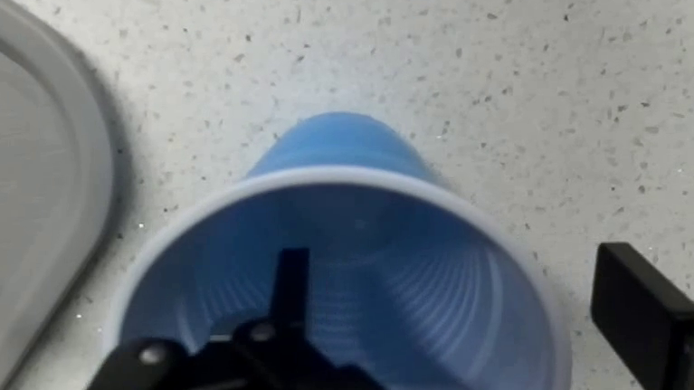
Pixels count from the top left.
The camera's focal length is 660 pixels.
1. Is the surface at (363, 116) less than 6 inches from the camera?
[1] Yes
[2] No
2
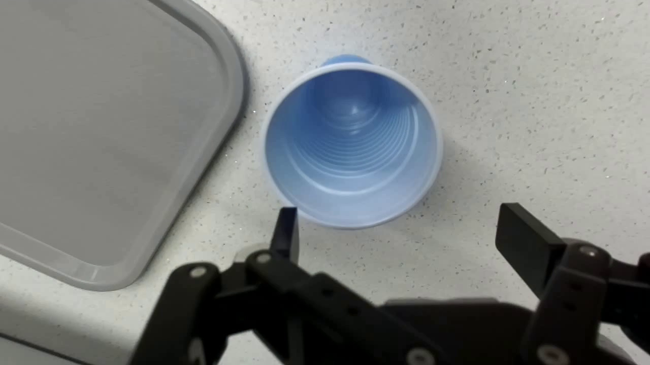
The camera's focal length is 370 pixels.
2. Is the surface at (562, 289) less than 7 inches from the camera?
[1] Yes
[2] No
1
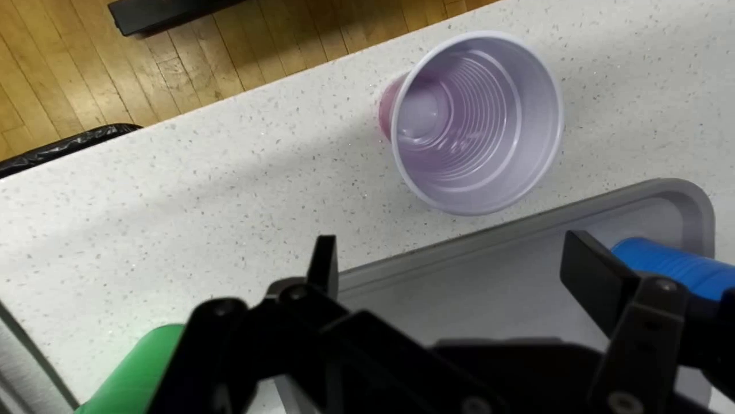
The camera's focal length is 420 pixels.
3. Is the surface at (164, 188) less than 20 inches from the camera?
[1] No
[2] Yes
2
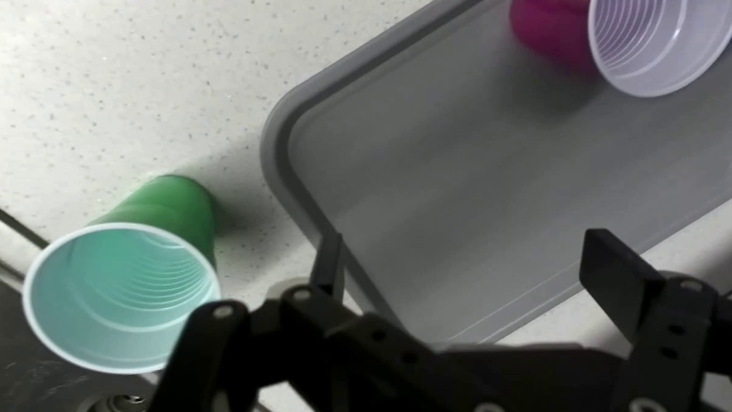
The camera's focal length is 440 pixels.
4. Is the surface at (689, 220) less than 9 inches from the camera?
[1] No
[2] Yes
1
